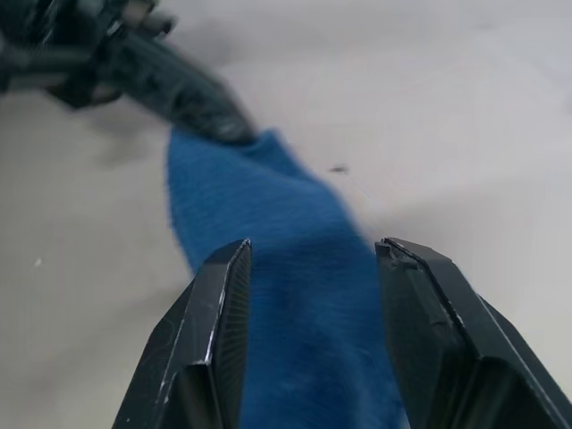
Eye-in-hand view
(1) The blue fabric at (278, 232) — depth?
Solution: 14.3 centimetres, roughly.
(2) Please report how much more distance separates the camera from the point at (284, 135) than from the point at (190, 206).
Solution: About 4.0 centimetres further away.
(3) How long would a straight line from the blue fabric at (278, 232) to the point at (67, 28) be?
Solution: Approximately 12.1 centimetres.
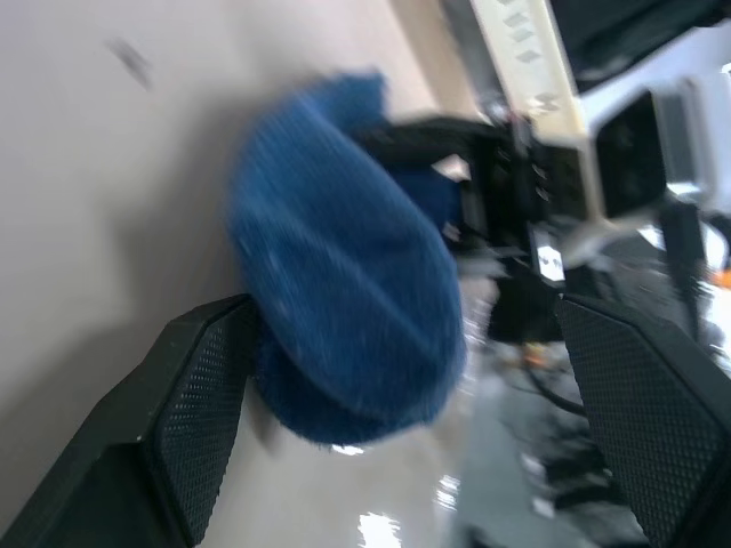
(4) The blue sock at (344, 308) — depth?
Solution: 10.0 centimetres, roughly.
(5) Please report how much more distance separates the camera from the point at (358, 155) than from the point at (703, 442).
Solution: About 6.3 centimetres further away.
(6) How long would a straight line from the blue sock at (344, 308) to the point at (635, 437) be?
Solution: Approximately 5.9 centimetres.
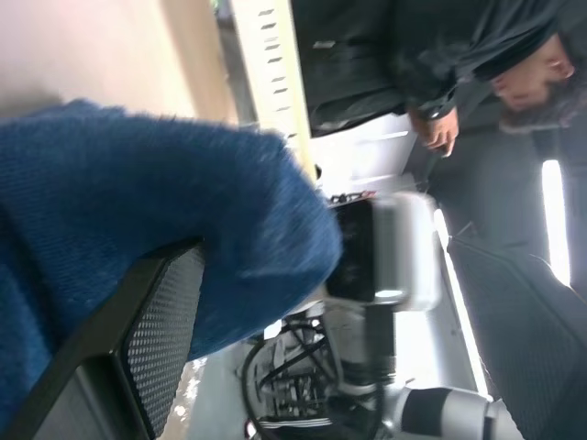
(7) The point at (32, 264) — depth?
Solution: 8.2 centimetres, roughly.
(8) How long would a straight line from the point at (183, 331) to the point at (537, 415) be?
Solution: Approximately 7.2 centimetres.
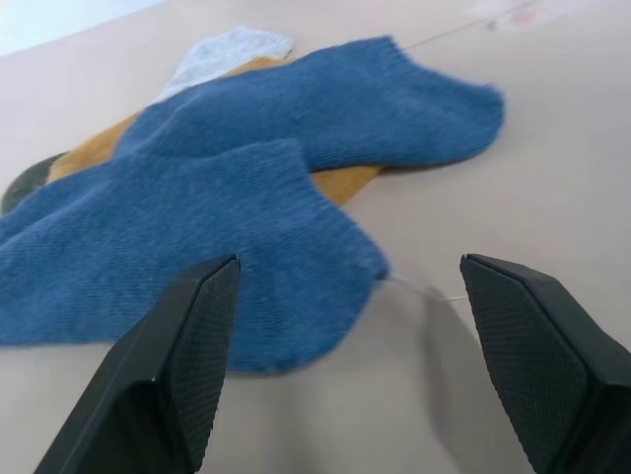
(9) The point at (390, 107) — depth?
Solution: 16.7 centimetres, roughly.
(10) How long would a straight line from the blue sock at (186, 256) to the point at (183, 214) be?
Solution: Approximately 1.7 centimetres.
